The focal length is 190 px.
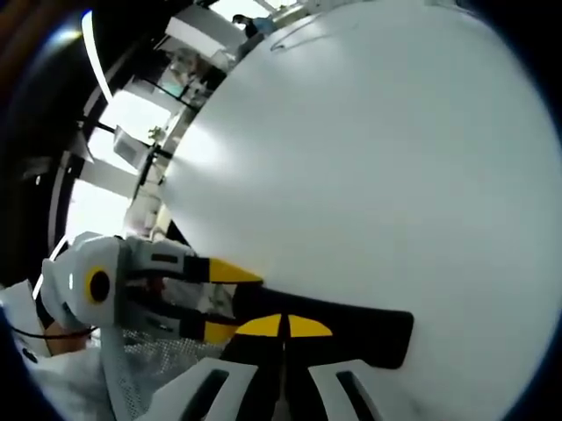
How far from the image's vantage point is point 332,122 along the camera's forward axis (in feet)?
0.588

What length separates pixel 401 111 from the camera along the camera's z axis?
0.419ft

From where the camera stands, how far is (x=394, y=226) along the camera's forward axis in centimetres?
11.6

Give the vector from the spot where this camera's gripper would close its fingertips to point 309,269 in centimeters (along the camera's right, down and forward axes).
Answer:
(1.1, -1.8, 2.2)

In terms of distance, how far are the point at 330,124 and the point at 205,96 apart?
2.490m

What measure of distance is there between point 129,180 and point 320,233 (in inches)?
167.83

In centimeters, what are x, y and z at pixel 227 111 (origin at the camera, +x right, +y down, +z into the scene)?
(-14.7, -30.4, 41.3)

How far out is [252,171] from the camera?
0.797 feet

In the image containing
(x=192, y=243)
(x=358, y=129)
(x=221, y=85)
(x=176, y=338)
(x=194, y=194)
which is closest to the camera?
(x=176, y=338)

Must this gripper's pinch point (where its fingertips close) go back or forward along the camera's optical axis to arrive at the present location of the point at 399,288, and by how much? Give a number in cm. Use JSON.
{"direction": "back", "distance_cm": 2.6}

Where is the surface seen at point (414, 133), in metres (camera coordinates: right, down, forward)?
(0.114, -0.080, 0.117)

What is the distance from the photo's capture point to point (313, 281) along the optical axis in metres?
0.144

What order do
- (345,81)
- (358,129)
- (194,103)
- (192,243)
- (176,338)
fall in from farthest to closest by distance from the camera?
(194,103), (192,243), (345,81), (358,129), (176,338)

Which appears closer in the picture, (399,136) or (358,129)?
(399,136)

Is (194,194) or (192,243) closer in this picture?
(192,243)

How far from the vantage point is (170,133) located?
5.627ft

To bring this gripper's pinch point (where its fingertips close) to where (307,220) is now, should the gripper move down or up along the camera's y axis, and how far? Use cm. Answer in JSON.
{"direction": "up", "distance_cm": 6.0}

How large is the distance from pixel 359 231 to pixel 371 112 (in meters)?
0.127

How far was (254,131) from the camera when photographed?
0.280 m

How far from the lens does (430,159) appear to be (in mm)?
105

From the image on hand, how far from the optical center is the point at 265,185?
0.709 feet

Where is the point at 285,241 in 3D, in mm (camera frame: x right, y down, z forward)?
(3, 15, 174)

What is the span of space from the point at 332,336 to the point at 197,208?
322 mm

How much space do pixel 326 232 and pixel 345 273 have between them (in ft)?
0.123

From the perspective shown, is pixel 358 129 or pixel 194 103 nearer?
pixel 358 129

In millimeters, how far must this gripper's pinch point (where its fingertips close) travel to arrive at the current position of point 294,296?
10

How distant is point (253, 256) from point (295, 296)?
7.4cm
